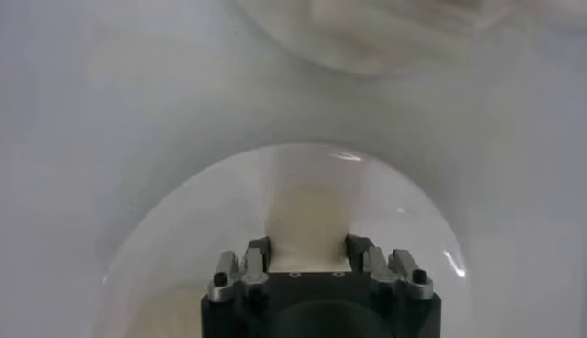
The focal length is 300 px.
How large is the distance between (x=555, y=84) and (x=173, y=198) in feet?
1.29

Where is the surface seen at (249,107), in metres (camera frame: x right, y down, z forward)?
(-0.038, -0.056, 0.252)

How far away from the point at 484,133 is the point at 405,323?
241 millimetres

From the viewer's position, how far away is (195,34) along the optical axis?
0.24 metres

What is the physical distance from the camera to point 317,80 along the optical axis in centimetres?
26.5

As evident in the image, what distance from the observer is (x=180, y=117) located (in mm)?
241

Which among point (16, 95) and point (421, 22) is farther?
point (421, 22)

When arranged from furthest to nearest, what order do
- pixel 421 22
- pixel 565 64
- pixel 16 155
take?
pixel 565 64
pixel 421 22
pixel 16 155

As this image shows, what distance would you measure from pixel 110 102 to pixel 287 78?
14.1 centimetres

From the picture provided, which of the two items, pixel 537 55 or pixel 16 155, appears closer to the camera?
pixel 16 155

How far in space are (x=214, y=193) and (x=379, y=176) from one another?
0.440 feet

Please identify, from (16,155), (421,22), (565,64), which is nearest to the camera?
(16,155)

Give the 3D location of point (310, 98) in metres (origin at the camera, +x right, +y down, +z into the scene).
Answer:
(0.013, -0.066, 0.263)

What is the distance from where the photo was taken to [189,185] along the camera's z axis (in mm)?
217

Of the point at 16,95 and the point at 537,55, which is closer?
the point at 16,95

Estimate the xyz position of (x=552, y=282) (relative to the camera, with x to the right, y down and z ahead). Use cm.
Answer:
(27.1, 11.3, 31.5)

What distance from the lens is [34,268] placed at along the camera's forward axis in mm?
218

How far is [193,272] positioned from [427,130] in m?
0.24

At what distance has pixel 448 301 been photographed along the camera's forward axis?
0.27 m

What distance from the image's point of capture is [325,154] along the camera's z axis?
0.789ft

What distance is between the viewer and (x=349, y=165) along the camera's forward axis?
0.811ft

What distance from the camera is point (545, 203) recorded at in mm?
314

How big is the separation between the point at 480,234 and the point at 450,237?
5.8cm
